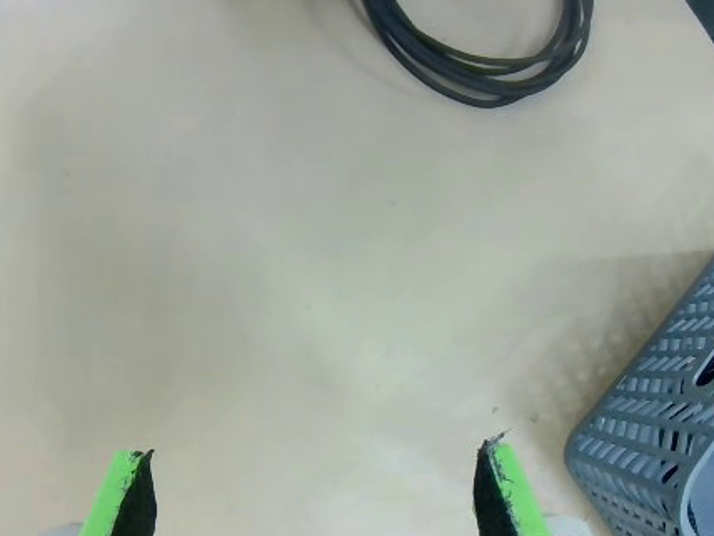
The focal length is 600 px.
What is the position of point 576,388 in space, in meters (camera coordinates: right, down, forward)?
(0.133, 0.071, 0.341)

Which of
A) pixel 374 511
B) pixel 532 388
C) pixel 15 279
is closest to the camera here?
pixel 15 279

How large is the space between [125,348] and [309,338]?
0.10 meters

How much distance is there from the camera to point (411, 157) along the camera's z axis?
1.093 feet

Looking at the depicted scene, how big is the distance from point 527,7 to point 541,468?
11.32 inches

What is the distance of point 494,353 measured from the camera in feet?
1.09

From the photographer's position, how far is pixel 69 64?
0.30 m

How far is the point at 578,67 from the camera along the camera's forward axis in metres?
0.36

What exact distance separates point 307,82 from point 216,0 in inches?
2.94

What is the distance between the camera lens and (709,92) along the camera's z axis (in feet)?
1.26

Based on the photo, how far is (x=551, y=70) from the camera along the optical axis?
345 millimetres

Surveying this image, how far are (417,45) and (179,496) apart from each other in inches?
11.09

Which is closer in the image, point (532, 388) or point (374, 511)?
point (374, 511)

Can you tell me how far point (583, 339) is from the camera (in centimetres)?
34.4

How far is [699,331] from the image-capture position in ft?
1.01

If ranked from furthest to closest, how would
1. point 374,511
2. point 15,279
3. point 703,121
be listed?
1. point 703,121
2. point 374,511
3. point 15,279

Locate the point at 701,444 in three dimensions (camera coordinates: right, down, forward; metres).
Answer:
(0.150, 0.074, 0.222)

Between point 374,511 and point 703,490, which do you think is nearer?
point 374,511

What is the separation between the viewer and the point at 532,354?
33.7 cm

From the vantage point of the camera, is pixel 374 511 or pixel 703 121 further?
pixel 703 121

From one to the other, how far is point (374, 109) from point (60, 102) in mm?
177

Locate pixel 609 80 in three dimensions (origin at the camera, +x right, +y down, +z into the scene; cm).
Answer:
(17.0, -12.4, 36.4)

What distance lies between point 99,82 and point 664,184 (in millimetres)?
358
